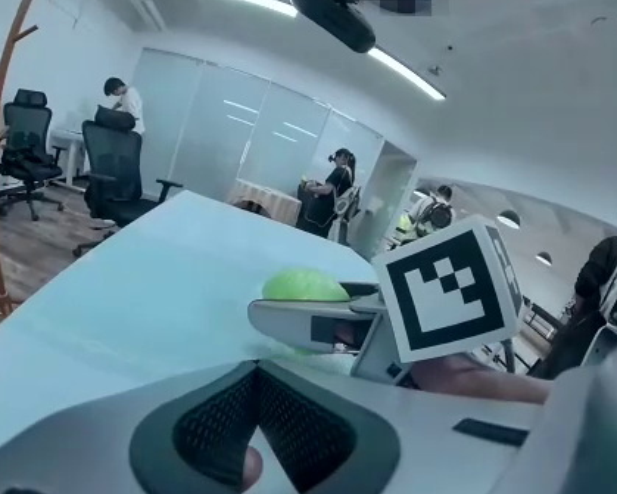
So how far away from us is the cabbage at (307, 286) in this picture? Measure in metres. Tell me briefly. Its depth is about 0.21 metres.
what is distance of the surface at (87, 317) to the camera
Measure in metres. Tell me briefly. I'd estimate 0.13 metres.
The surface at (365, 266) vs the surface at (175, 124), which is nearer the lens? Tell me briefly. The surface at (365, 266) is the nearer one.
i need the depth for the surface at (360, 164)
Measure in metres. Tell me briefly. Its depth is about 3.91 metres.
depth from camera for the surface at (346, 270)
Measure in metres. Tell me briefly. 0.69 metres.
